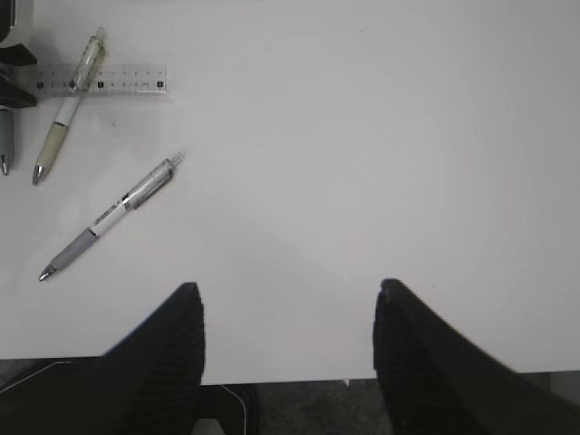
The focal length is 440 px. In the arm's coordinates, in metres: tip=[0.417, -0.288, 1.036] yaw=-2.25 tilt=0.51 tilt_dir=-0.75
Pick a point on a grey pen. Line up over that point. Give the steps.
Grey pen: at (108, 218)
Going straight down, the gripper lands at: (268, 255)
Gap right in the picture ~ -0.131 m
Gap up in the picture ~ 0.030 m
Picture right, in the arm's axes = (cos(yaw), sin(yaw)) = (cos(-2.25), sin(-2.25)) = (-0.628, -0.778)
Picture up, in the arm's axes = (-sin(yaw), cos(yaw)) = (0.778, -0.628)
Move = gap right * picture right + gap up * picture up = -0.131 * (-0.628, -0.778) + 0.030 * (0.778, -0.628) = (0.106, 0.083) m
New position = tip + move = (0.417, -0.288) + (0.106, 0.083) = (0.523, -0.205) m
Length of the move = sqrt(0.106**2 + 0.083**2) = 0.135 m
Lined up before moving (within 0.02 m)? 0.135 >= 0.02, so no
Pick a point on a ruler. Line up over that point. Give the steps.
Ruler: at (118, 78)
Going straight down, the gripper lands at: (268, 255)
Gap right in the picture ~ -0.133 m
Gap up in the picture ~ 0.156 m
Picture right, in the arm's axes = (cos(yaw), sin(yaw)) = (cos(-2.25), sin(-2.25)) = (-0.628, -0.778)
Picture up, in the arm's axes = (-sin(yaw), cos(yaw)) = (0.778, -0.628)
Move = gap right * picture right + gap up * picture up = -0.133 * (-0.628, -0.778) + 0.156 * (0.778, -0.628) = (0.205, 0.006) m
New position = tip + move = (0.417, -0.288) + (0.205, 0.006) = (0.622, -0.282) m
Length of the move = sqrt(0.205**2 + 0.006**2) = 0.205 m
Lined up before moving (within 0.02 m)? 0.205 >= 0.02, so no
